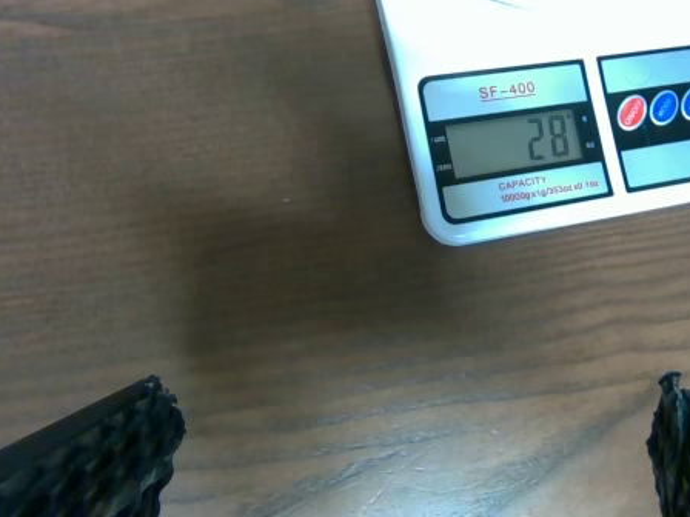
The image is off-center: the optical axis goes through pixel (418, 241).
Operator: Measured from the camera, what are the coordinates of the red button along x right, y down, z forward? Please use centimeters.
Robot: 8.5, -5.2, 19.7
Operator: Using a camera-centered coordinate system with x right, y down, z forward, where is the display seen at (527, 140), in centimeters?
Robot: 4.1, -3.8, 18.9
